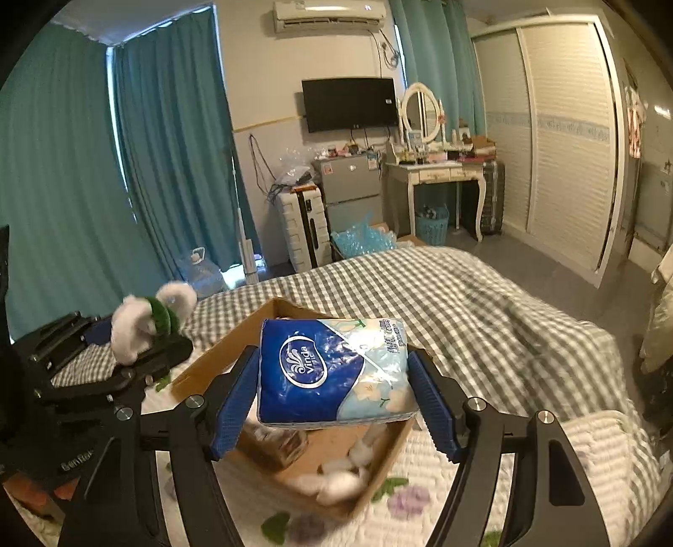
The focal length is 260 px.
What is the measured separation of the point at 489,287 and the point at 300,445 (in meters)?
0.386

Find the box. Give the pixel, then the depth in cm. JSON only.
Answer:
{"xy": [202, 370], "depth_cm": 25.1}

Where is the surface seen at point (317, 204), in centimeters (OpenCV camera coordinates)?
(-11.2, -49.2, 159.7)

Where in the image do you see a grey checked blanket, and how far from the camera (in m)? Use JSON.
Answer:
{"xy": [462, 303], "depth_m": 0.408}

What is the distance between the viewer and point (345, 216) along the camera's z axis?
1.707 meters

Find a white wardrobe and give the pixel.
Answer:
(559, 139)

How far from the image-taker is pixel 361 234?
146.2cm

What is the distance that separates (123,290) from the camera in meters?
1.250

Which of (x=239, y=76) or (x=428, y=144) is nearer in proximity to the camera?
(x=239, y=76)

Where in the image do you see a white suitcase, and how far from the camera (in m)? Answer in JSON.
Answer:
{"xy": [303, 227], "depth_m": 1.648}

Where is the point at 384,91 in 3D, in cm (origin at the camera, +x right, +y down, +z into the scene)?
(38.0, -148.5, 159.8)

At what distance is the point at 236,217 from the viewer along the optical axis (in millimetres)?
1888

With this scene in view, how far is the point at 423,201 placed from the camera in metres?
2.061

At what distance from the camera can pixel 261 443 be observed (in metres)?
0.192

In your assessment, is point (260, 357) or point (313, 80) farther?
point (313, 80)

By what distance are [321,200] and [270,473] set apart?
154.1cm

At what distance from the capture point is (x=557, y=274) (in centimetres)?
140.6

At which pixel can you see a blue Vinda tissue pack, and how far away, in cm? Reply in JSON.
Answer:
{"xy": [332, 374], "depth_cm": 10.4}

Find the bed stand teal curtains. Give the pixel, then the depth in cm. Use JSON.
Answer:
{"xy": [168, 147], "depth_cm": 148.0}

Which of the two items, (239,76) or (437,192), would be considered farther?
(437,192)

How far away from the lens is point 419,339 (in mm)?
376

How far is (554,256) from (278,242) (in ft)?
7.611

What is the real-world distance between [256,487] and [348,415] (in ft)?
0.794
